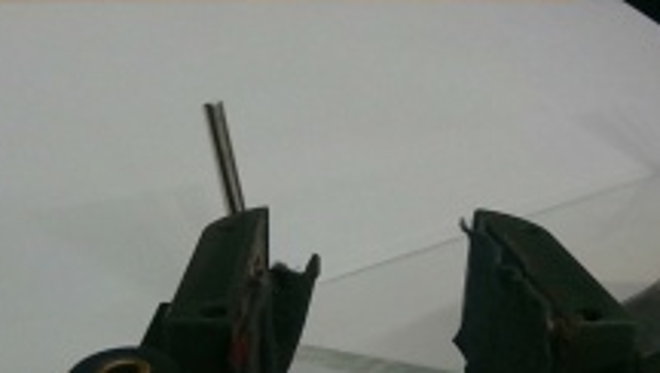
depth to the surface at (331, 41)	384mm
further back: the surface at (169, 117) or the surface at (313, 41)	The surface at (313, 41)
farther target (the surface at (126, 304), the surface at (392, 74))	The surface at (392, 74)
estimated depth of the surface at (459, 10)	489mm
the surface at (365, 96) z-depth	347mm
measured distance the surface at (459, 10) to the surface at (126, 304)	367mm
